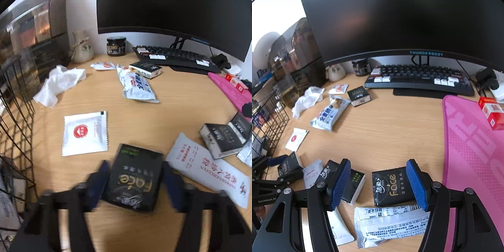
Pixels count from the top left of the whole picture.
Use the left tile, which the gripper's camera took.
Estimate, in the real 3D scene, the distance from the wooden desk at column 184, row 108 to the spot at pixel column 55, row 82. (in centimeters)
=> approx. 25.4 cm
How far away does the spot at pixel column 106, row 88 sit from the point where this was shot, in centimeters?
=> approx. 22.0 cm
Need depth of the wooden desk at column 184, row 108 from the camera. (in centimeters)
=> approx. 18.4 cm
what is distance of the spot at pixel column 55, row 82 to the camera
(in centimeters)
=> approx. 20.5 cm
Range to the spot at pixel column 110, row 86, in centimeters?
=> approx. 22.3 cm
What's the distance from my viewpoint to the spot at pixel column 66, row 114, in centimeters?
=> approx. 17.8 cm
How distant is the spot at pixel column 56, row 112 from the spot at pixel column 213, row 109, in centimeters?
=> approx. 29.3 cm
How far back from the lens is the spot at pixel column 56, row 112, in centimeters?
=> approx. 18.4 cm
